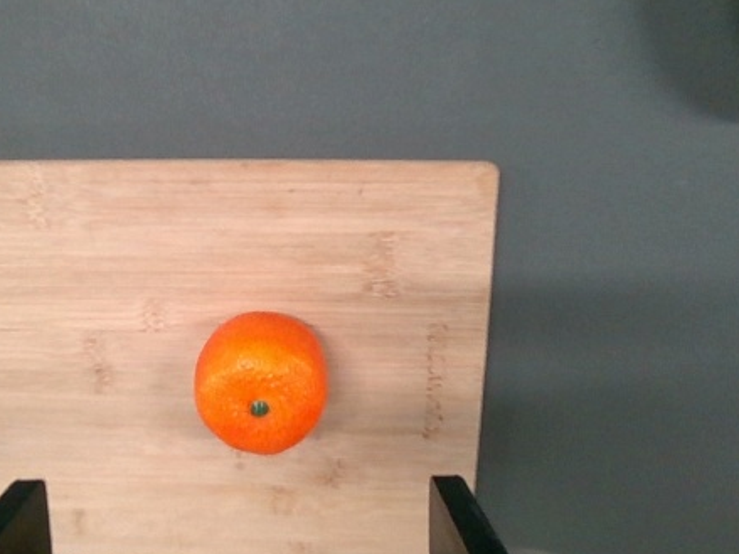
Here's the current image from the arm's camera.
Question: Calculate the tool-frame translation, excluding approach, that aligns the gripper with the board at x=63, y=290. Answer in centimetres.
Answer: Left 11.0 cm, up 3.6 cm.

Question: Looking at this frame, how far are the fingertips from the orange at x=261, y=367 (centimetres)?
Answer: 14.3 cm.

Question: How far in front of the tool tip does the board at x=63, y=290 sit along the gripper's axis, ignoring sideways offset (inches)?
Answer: 7.7 in.

